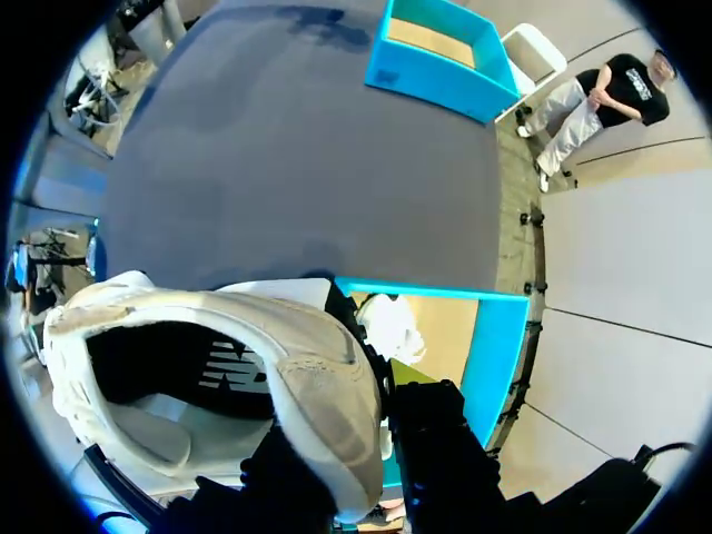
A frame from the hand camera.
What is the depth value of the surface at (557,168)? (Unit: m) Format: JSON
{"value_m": 1.268}
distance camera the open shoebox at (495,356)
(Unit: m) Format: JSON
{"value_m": 0.374}
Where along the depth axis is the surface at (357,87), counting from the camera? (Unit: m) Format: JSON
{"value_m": 0.375}
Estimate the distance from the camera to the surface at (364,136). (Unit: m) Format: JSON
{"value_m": 0.387}
